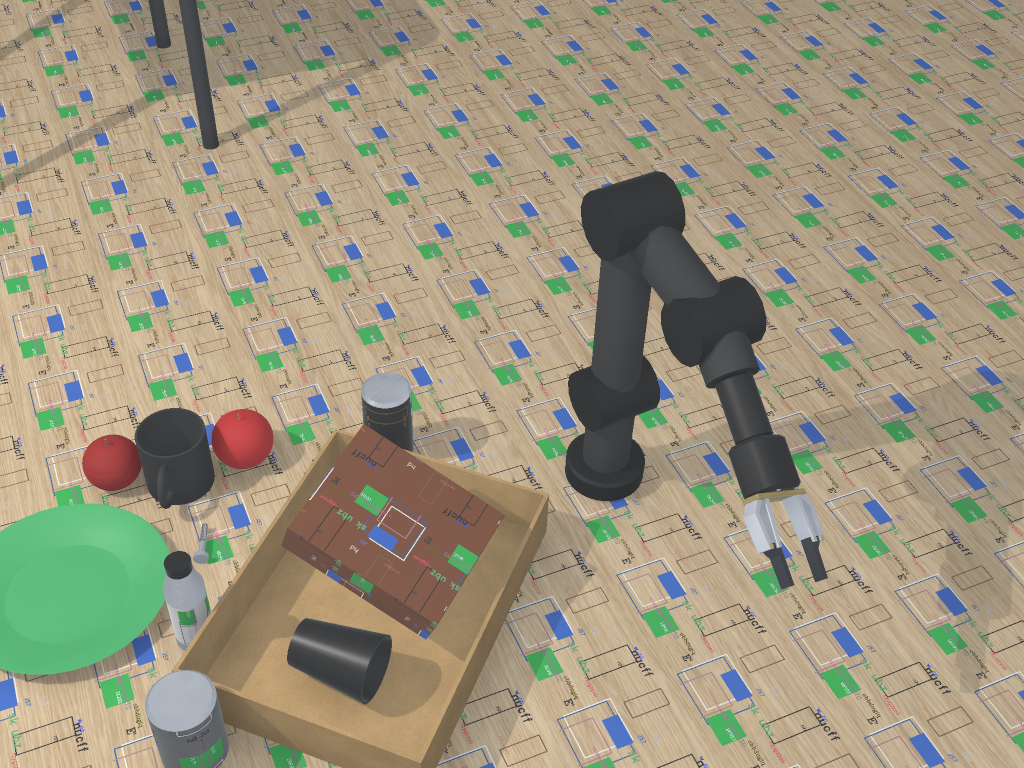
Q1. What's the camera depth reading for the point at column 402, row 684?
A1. 1.46 metres

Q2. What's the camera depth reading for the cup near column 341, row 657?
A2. 1.40 metres

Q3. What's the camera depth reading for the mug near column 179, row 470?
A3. 1.60 metres

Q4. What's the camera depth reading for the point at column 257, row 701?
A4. 1.36 metres

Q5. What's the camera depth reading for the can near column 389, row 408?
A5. 1.62 metres

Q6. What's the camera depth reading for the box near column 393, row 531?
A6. 1.44 metres

